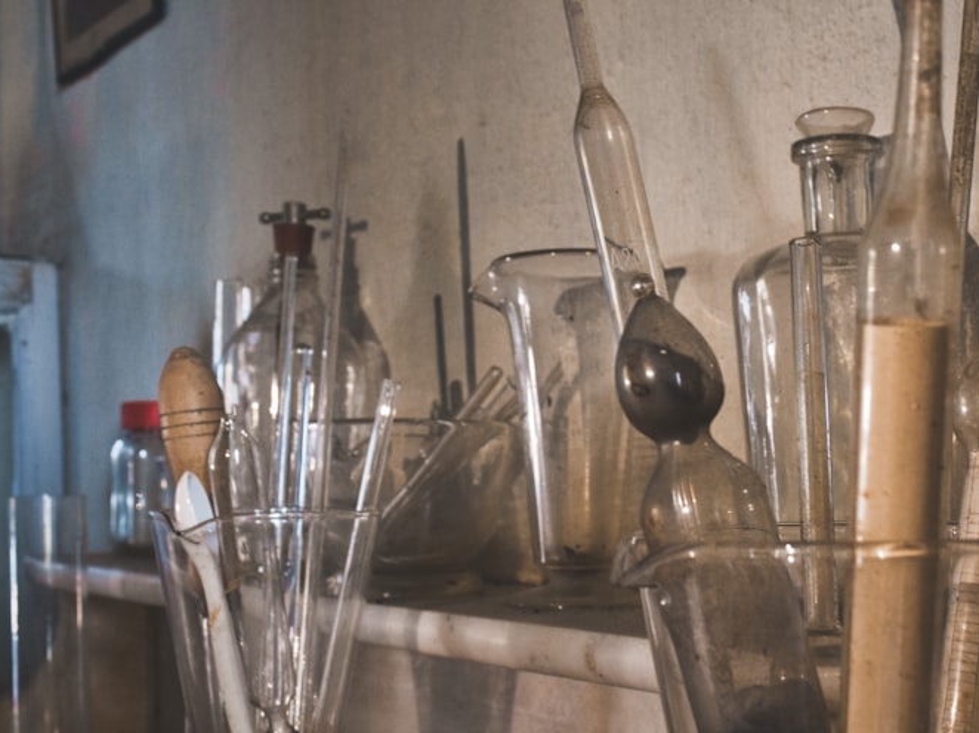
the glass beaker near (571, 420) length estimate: 0.169 meters
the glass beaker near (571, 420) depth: 0.869 meters
